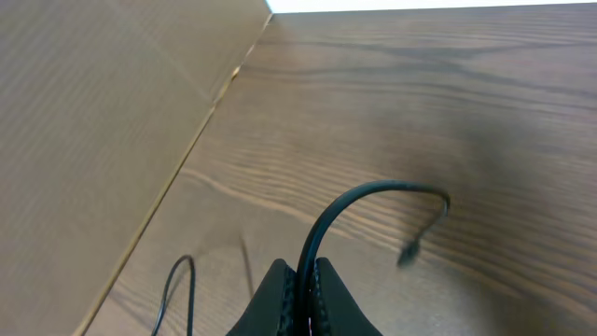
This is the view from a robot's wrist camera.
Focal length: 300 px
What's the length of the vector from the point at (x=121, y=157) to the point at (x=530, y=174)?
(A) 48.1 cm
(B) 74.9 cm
(A)
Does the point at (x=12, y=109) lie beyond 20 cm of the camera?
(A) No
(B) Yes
(B)
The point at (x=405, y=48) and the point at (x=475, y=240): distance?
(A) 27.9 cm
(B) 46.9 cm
(A)
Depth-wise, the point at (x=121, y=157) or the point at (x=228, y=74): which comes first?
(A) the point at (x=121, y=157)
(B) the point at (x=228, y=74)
(A)
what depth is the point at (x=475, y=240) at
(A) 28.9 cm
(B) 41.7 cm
(A)
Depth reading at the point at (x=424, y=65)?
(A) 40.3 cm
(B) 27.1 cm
(A)
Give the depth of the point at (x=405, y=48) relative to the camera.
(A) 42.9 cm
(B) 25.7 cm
(A)
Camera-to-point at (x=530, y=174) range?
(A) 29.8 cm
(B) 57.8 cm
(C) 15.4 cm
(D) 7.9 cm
(A)
